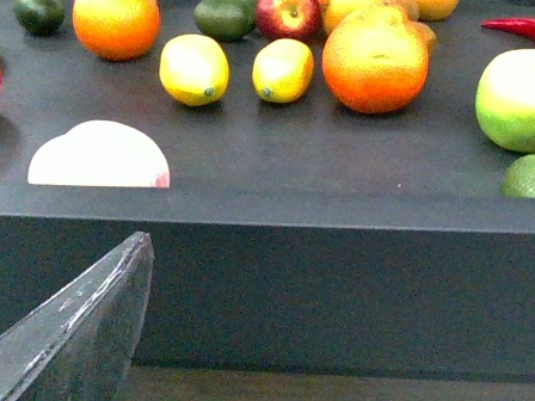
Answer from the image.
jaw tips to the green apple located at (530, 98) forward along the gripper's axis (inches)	9.3
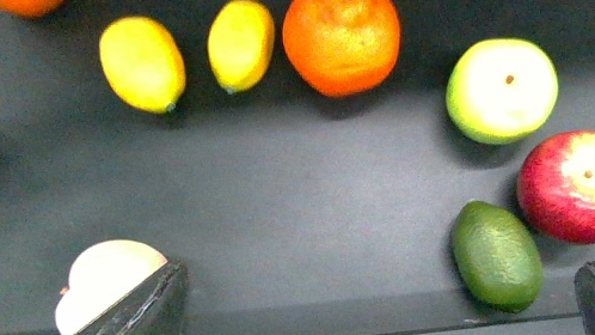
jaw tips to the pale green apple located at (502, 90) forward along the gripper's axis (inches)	10.6
